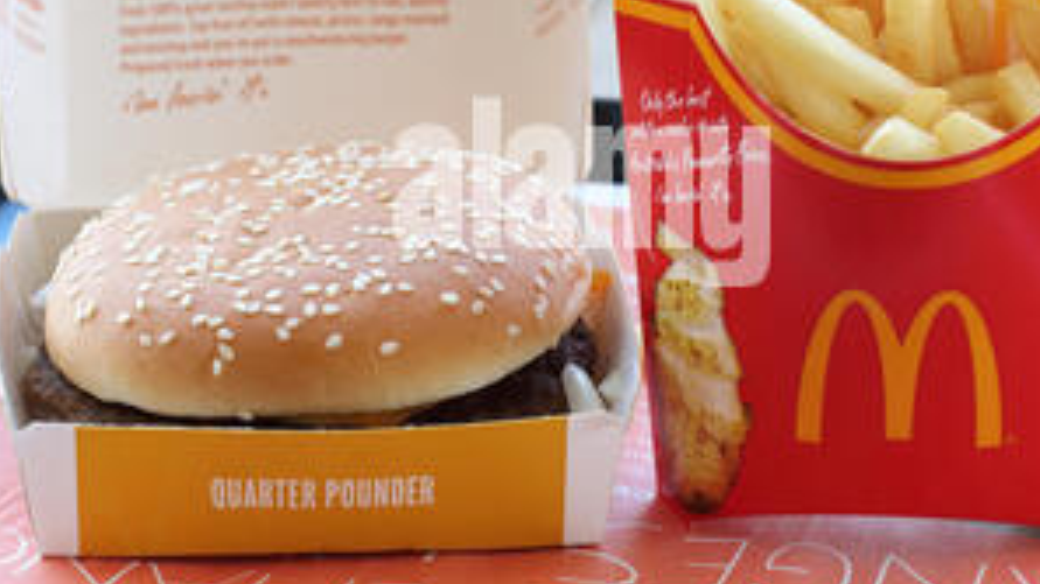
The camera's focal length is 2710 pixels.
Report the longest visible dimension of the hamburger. 10.2 cm.
